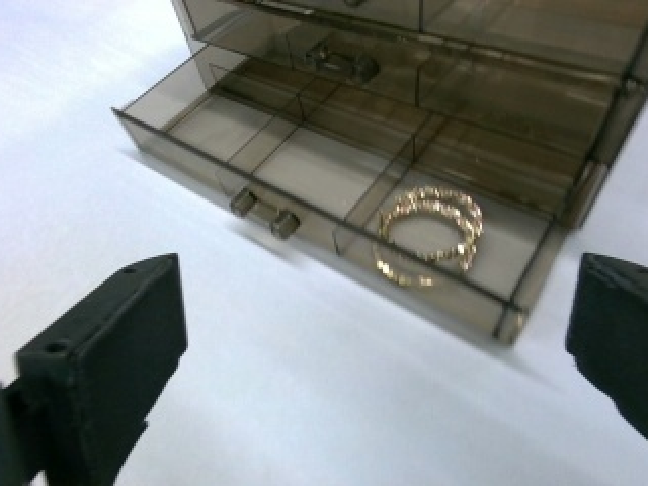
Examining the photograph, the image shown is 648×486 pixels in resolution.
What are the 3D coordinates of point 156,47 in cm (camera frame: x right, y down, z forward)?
(-12.9, -15.1, 34.2)

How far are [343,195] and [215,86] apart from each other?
0.124 metres

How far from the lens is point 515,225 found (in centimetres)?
19.2

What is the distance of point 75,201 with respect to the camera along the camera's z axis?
24.5cm

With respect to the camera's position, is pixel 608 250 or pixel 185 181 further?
pixel 185 181

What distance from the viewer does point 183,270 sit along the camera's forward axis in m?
0.204

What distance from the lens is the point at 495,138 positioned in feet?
0.591

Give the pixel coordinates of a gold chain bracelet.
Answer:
(430, 235)

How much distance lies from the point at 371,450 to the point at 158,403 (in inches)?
3.18

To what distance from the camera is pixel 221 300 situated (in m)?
0.192

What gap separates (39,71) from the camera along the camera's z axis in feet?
1.132

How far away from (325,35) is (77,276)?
0.526 ft

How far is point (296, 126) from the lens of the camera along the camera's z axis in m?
0.248

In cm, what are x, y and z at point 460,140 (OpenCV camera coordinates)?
(6.5, -4.9, 20.8)

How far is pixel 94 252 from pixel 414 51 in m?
0.176

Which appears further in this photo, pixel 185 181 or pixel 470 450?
pixel 185 181

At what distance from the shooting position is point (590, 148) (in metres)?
0.157
